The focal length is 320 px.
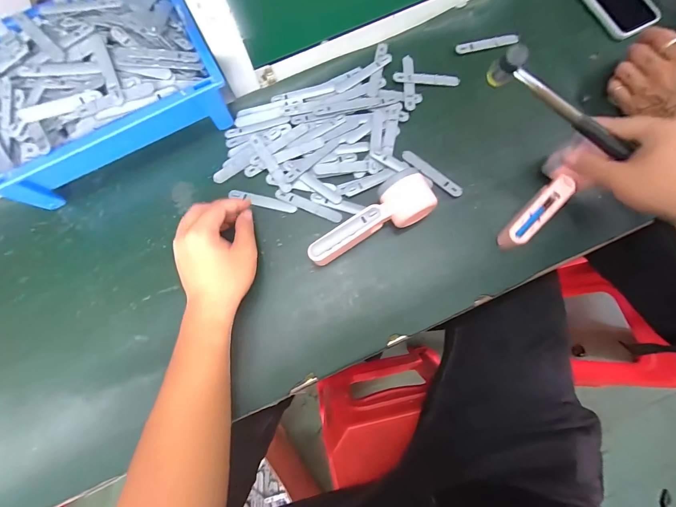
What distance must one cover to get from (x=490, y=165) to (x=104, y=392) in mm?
578

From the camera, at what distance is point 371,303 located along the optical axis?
0.40m

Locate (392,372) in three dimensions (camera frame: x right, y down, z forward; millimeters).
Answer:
(148, 325, 872)

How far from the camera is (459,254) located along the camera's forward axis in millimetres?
418

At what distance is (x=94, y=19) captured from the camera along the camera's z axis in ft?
1.28

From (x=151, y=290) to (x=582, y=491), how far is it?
0.59 metres

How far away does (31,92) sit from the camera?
379 millimetres

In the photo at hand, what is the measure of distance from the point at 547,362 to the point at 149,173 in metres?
0.62

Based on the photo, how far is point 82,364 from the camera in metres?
0.40

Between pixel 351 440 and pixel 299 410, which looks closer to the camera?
pixel 351 440

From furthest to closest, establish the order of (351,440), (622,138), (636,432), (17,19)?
(636,432) > (351,440) > (17,19) > (622,138)

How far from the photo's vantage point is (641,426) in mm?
1030

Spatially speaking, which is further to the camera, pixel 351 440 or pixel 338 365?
pixel 351 440

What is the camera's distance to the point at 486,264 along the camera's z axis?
421 millimetres

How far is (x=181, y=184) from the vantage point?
17.62 inches

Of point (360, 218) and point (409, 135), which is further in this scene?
point (409, 135)

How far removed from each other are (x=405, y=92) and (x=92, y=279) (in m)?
0.50

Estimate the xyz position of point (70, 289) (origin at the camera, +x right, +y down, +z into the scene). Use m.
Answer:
(-0.348, 0.047, 0.418)

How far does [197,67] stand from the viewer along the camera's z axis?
39.9cm

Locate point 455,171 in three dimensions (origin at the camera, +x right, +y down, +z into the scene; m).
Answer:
(0.165, -0.115, 0.451)

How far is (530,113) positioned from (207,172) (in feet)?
1.49

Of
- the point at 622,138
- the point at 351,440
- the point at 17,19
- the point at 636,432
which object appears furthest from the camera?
the point at 636,432

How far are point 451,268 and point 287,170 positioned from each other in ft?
0.83
